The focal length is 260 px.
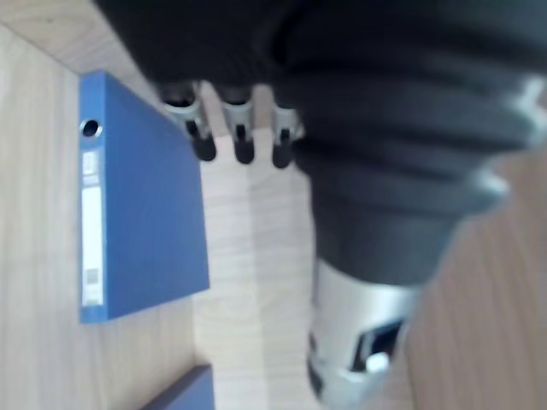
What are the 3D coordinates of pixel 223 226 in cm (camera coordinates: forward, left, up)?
(47.7, 10.5, -2.7)

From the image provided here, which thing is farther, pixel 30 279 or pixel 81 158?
pixel 81 158

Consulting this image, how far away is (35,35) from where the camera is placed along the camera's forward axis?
0.243 meters

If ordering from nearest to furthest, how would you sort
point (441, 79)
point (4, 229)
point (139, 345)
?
point (441, 79) → point (4, 229) → point (139, 345)

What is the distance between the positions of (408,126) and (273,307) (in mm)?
434

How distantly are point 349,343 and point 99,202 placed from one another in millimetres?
313

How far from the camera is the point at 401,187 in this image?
0.047 metres

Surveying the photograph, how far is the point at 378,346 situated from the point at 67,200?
0.344 metres

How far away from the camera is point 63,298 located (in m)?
0.268

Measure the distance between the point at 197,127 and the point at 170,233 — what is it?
0.974ft

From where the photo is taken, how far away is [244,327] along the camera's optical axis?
0.446 meters

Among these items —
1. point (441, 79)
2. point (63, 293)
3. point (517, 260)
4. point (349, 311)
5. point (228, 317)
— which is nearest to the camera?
point (441, 79)

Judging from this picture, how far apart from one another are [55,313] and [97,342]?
63 mm

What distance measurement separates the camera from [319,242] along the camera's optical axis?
0.064 metres

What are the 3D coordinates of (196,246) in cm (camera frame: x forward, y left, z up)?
(44.9, 14.7, -5.9)

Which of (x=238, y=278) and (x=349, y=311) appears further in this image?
(x=238, y=278)

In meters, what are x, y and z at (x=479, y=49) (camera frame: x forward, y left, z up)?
(0.038, -0.029, 0.024)

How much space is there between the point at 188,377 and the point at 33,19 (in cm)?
48.9

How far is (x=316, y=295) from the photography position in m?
0.070

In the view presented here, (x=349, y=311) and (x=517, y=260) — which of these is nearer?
(x=349, y=311)

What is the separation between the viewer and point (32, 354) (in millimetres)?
234

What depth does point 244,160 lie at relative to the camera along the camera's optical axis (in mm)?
164

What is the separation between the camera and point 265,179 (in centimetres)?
47.0
